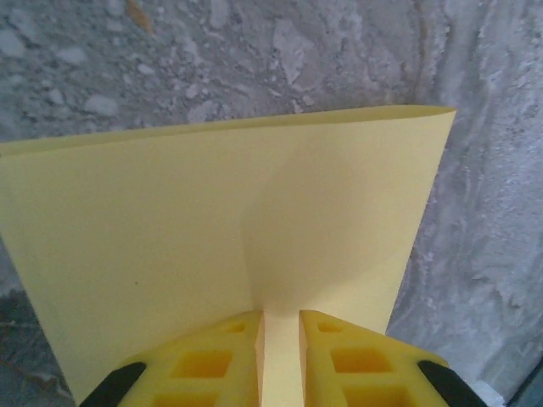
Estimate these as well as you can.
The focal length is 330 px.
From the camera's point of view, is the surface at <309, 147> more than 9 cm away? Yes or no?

No

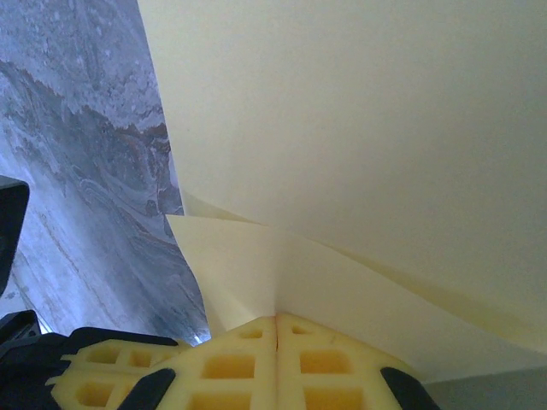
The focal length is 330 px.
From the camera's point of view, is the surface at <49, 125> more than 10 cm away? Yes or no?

Yes

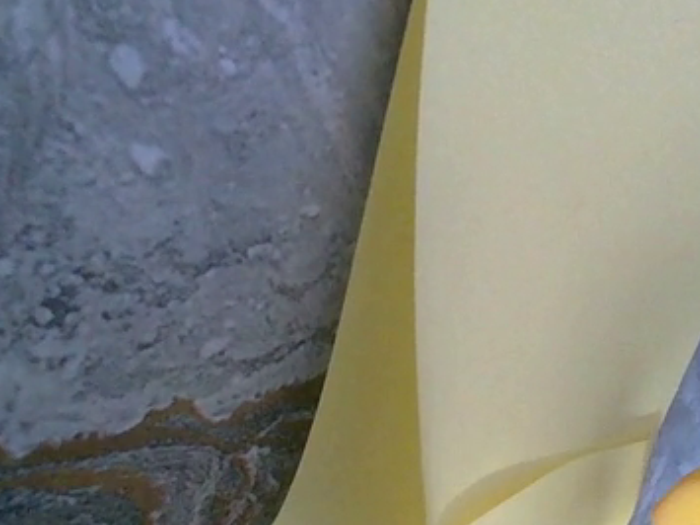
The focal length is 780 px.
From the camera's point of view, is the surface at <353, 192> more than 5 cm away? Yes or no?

Yes

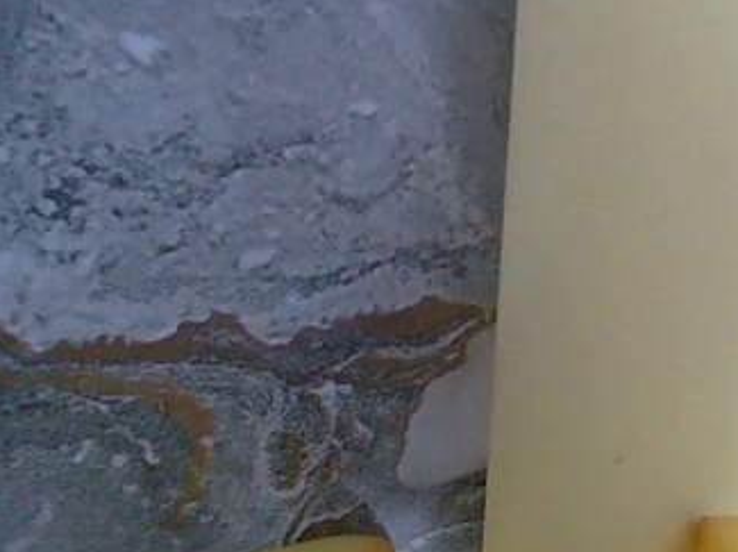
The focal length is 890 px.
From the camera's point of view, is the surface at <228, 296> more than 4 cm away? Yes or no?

Yes

